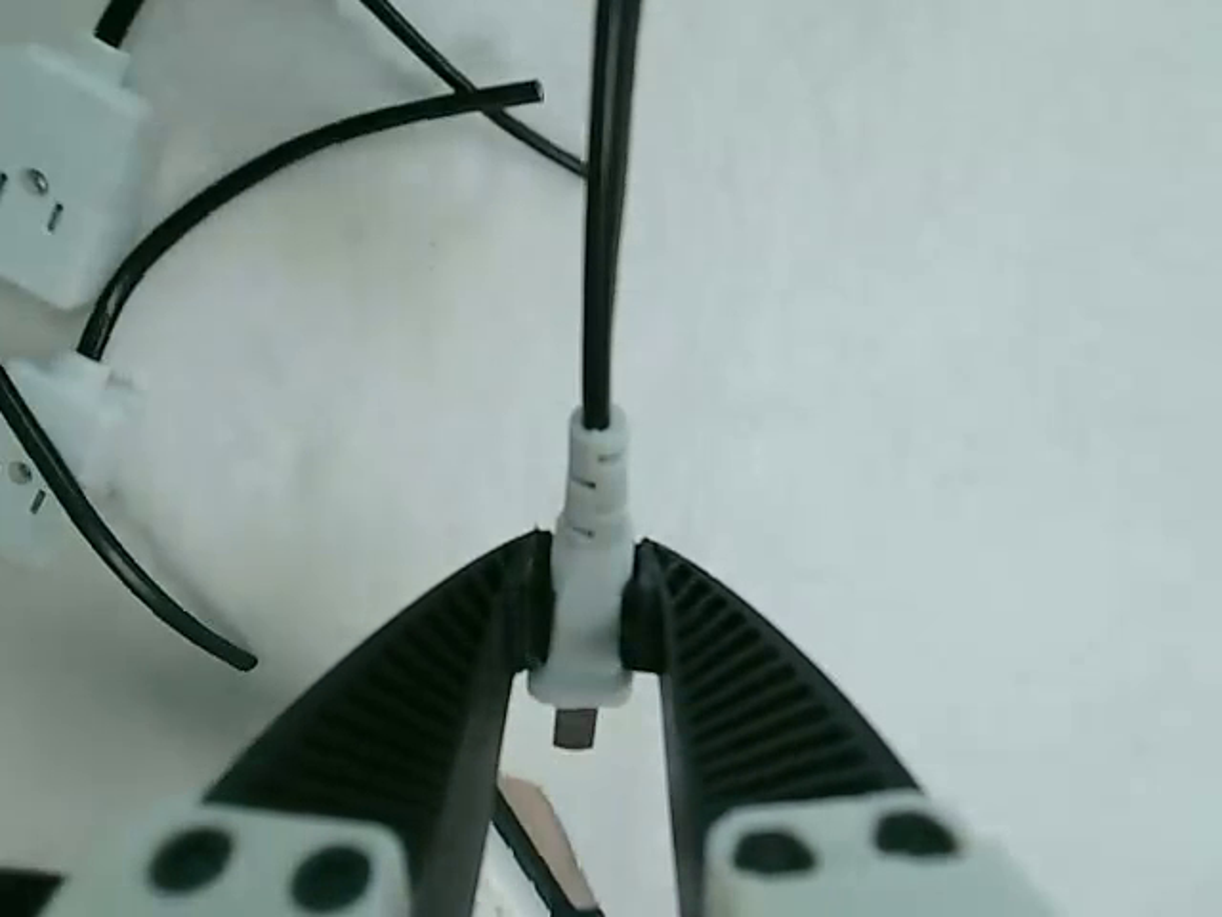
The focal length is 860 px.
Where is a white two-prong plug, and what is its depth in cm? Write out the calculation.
Location: (596, 490)
Opposite edges: (550, 556), (632, 559)
Apparent size = sqrt((632 - 550)^2 + (559 - 556)^2) = 82 px
Physical size ≈ 1.2 cm
Depth = focal length * physical size / apparent size = 860 * 1.2 / 82 = 12.6 cm
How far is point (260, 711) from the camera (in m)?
0.251
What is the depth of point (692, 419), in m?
0.218
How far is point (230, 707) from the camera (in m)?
0.249
